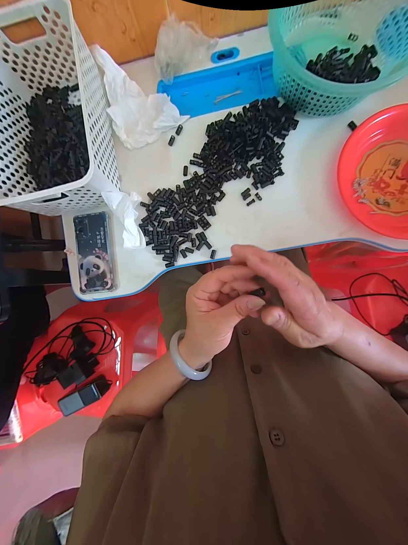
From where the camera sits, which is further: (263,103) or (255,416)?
(263,103)

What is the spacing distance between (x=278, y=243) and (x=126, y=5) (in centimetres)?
50.2

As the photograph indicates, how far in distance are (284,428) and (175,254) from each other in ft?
0.996

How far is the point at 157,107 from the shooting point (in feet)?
1.264

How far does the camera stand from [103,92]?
380 millimetres

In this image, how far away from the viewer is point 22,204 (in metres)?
0.334

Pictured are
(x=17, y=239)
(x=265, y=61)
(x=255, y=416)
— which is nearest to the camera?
(x=255, y=416)

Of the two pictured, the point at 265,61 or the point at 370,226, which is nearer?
the point at 370,226

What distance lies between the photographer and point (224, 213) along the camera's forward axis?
1.214ft

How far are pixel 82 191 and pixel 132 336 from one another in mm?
481

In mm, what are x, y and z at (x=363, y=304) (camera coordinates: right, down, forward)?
(475, 96, 549)

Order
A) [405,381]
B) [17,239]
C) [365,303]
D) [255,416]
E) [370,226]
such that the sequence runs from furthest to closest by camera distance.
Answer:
[365,303], [17,239], [370,226], [405,381], [255,416]

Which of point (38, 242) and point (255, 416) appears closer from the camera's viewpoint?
point (255, 416)

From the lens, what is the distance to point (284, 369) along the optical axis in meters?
0.233

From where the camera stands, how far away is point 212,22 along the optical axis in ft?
1.201

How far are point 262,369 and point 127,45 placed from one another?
647 millimetres

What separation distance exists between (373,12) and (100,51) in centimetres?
53.3

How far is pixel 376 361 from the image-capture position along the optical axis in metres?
0.233

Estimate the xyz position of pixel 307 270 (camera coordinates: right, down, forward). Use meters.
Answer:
(0.269, -0.006, 0.479)

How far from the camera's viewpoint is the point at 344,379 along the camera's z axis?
214 mm

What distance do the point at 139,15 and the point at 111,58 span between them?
0.282 feet

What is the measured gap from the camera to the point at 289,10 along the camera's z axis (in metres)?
0.336

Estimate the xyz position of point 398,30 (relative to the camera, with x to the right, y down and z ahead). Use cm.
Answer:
(34.0, -42.3, 32.3)
